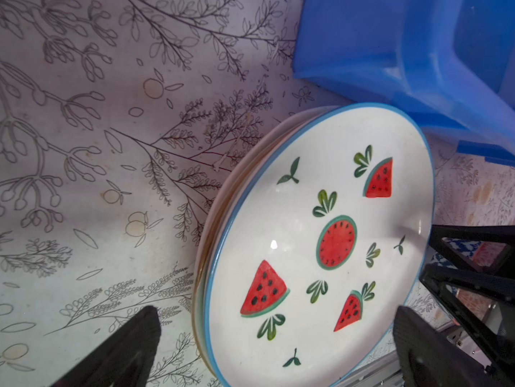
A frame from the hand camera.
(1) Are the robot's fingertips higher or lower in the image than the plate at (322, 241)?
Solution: Lower
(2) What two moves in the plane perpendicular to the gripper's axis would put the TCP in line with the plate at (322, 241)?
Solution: Right: 3.3 centimetres; down: 2.5 centimetres
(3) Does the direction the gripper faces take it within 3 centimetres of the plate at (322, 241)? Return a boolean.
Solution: False
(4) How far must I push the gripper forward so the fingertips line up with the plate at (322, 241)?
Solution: Roughly 7.3 centimetres
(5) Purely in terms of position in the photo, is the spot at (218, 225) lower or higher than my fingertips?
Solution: Higher
